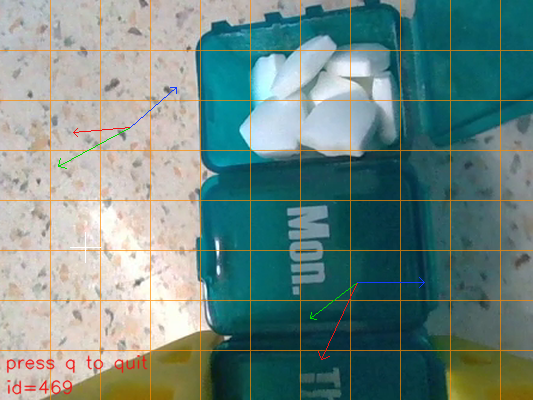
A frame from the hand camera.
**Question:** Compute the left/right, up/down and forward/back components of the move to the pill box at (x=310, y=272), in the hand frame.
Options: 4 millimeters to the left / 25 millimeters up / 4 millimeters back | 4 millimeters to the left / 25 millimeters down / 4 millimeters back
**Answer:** 4 millimeters to the left / 25 millimeters up / 4 millimeters back

